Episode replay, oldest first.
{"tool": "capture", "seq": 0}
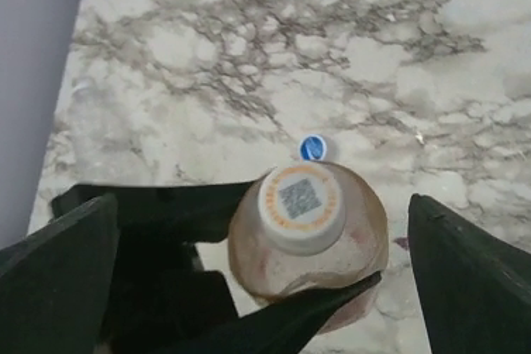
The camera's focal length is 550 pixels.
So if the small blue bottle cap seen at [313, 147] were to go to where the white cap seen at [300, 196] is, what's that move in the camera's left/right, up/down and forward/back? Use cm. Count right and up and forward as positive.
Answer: [-2.2, -1.2, -31.4]
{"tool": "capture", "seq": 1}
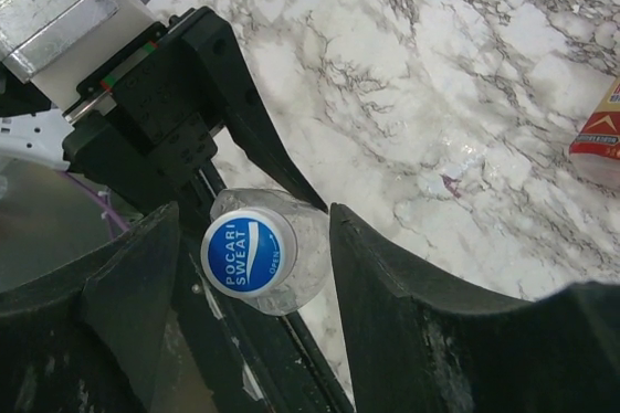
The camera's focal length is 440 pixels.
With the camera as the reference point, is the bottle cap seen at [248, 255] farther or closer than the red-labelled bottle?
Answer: closer
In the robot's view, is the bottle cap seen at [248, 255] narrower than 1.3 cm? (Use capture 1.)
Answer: No
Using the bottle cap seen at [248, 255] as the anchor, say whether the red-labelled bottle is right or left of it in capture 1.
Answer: right
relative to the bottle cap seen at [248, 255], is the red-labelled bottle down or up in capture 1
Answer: up
